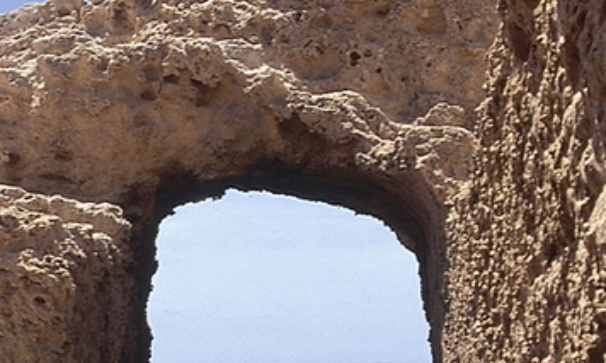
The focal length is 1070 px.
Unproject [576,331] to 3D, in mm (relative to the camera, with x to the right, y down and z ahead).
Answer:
(732, 403, 2885)

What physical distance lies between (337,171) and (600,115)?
4855 millimetres

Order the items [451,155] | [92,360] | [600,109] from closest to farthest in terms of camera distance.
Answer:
[600,109], [92,360], [451,155]

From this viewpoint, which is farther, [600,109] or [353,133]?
[353,133]

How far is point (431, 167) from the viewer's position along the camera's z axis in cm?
684

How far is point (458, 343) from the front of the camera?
548 cm

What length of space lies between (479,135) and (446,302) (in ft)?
6.00

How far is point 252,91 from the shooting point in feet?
24.1

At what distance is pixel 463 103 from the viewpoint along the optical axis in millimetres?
7590

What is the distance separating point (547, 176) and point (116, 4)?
5.55 meters

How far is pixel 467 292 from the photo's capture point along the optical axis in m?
5.12

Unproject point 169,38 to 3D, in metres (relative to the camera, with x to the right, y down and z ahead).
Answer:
(-0.94, -1.00, 7.56)

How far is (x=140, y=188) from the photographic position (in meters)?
7.42

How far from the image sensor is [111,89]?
289 inches

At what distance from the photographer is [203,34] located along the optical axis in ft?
25.5

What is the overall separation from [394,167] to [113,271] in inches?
79.0

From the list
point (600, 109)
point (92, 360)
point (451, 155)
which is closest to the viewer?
point (600, 109)

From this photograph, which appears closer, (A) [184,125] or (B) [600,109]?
(B) [600,109]

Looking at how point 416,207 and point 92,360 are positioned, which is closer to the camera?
point 92,360

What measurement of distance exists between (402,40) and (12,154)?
2861 mm

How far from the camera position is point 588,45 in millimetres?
2832

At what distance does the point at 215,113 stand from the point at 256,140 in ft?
1.13

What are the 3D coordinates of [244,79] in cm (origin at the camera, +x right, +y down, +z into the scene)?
(-41, -70, 740)
